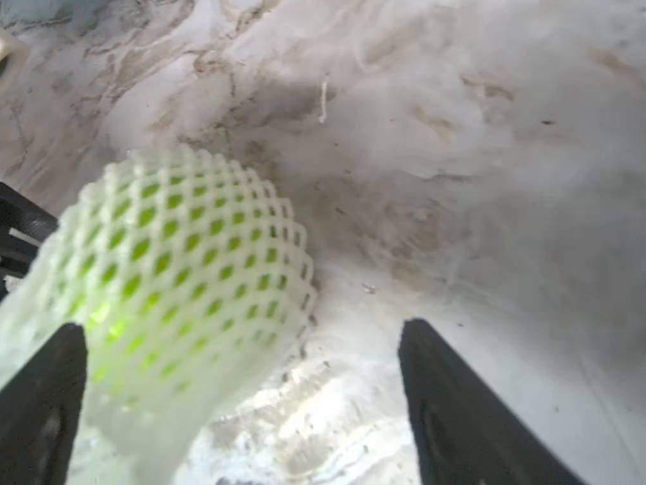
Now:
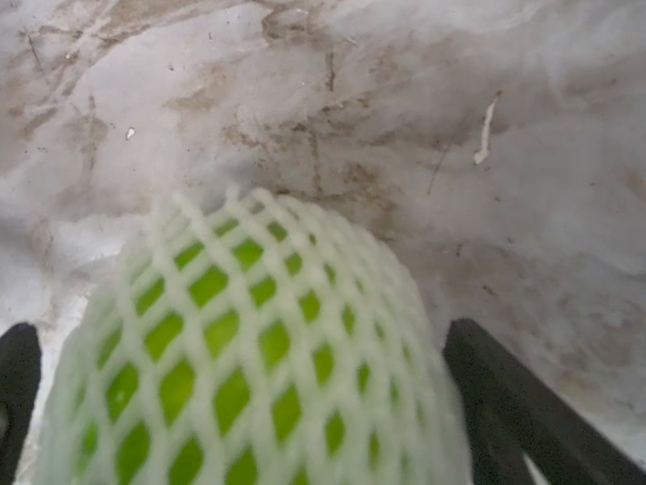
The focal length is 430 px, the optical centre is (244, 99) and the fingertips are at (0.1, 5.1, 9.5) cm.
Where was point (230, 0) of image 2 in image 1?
[176, 55]
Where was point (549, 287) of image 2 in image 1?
[376, 200]
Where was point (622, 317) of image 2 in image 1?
[427, 212]
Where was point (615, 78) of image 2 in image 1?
[394, 45]
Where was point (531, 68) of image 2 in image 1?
[344, 52]
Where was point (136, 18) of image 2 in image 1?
[128, 80]
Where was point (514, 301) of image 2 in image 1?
[356, 215]
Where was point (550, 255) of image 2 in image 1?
[374, 176]
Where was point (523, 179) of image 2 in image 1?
[349, 127]
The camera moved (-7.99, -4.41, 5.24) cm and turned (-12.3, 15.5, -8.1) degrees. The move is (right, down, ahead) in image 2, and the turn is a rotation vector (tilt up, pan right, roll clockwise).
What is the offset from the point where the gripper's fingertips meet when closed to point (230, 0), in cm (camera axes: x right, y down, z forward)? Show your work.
In image 1: (176, 55)
Lens distortion: small
Without the rotation = (176, 55) rotated by (12.3, -15.5, 8.1) degrees = (56, -70)
Shift in x = 56 - 230 = -174 px
Pixels from centre = 56 - 244 = -188 px
Depth = (focal length · move right - pixels from centre · move ahead) / shift = (430 · (-7.99) - (-188) · 5.24) / (-174) = (-3435.7 - (-985.12)) / (-174) = -2450.58 / (-174) = 14.1 cm
Right of the camera ≈ -0.5 cm
Down from the camera ≈ -3.0 cm
Offset = (right, down, depth) - fingertips = (-0.5, -3.0, 14.1) - (0.1, 5.1, 9.5) = (-0.6, -8.1, 4.6) cm
Between the fingers? no
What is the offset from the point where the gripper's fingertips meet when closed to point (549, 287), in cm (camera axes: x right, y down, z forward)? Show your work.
In image 1: (376, 200)
Lens distortion: small
Without the rotation = (376, 200) rotated by (12.3, -15.5, 8.1) degrees = (246, 112)
Shift in x = 246 - 549 = -303 px
Pixels from centre = 246 - 244 = 2 px
Depth = (focal length · move right - pixels from centre · move ahead) / shift = (430 · (-7.99) - 2 · 5.24) / (-303) = (-3435.7 - 10.48) / (-303) = -3446.18 / (-303) = 11.4 cm
Right of the camera ≈ 8.1 cm
Down from the camera ≈ 4.7 cm
Offset = (right, down, depth) - fingertips = (8.1, 4.7, 11.4) - (0.1, 5.1, 9.5) = (8.0, -0.4, 1.9) cm
Between the fingers? no
